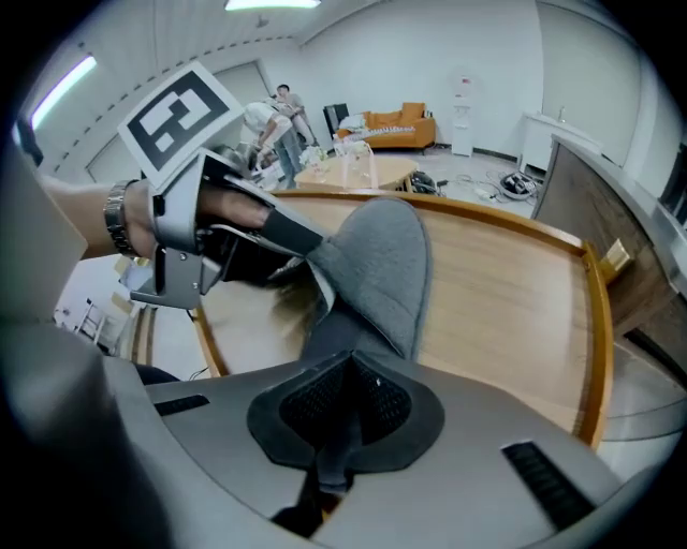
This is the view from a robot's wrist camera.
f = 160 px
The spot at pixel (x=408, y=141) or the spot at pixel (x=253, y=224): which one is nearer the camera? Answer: The spot at pixel (x=253, y=224).
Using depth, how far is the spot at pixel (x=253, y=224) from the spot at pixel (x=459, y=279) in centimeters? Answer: 16.6 cm.
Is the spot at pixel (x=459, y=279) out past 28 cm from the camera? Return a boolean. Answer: False
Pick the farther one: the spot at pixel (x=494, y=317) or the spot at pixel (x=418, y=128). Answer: The spot at pixel (x=418, y=128).
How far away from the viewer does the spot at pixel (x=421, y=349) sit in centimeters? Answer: 10.9 cm.
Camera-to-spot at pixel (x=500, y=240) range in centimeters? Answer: 12.9 cm.
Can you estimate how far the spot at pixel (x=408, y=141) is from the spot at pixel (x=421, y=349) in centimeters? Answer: 277.8 cm.
